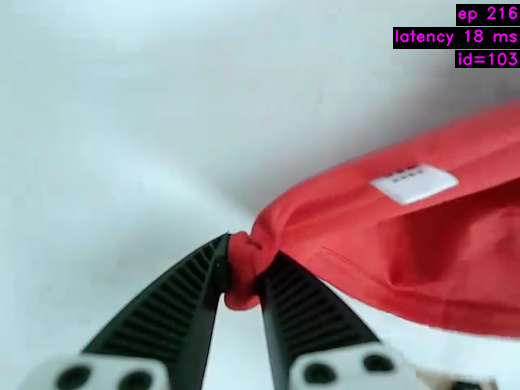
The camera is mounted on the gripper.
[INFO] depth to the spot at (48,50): 20.0 cm
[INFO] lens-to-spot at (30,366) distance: 28.7 cm
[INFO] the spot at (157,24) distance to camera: 19.3 cm
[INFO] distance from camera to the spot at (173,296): 10.0 cm
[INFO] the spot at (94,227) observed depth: 24.3 cm
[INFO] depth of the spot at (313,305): 9.6 cm
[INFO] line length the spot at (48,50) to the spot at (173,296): 16.9 cm
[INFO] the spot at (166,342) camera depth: 8.4 cm
